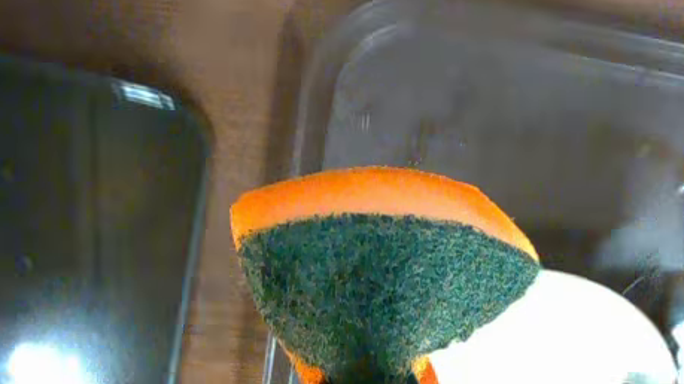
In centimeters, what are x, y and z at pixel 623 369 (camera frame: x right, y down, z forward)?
(15.0, 9.5, 24.3)

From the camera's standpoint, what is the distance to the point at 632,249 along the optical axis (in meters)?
0.239

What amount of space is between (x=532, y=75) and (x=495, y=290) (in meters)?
0.166

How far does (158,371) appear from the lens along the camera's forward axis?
0.261 m

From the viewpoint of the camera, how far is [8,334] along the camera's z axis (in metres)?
0.258

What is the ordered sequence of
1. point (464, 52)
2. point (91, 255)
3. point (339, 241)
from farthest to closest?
point (91, 255) > point (464, 52) > point (339, 241)

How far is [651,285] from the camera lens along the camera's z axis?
9.56 inches

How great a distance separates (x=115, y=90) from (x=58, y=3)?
42 mm

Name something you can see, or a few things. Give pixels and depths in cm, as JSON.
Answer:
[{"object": "glossy black tray", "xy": [45, 241], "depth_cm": 24.5}, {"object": "orange sponge", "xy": [380, 265], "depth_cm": 7.8}]

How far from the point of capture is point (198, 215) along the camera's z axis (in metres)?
0.240

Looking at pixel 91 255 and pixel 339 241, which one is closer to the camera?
pixel 339 241

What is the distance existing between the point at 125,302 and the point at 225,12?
0.151m

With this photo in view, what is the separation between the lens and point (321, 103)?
227mm

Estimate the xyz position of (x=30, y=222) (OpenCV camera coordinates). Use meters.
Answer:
(-0.150, 0.015, 0.243)

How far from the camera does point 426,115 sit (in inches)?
8.92

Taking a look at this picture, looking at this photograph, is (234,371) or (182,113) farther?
(234,371)

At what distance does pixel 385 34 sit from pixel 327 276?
165 mm

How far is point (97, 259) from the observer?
24.7 cm
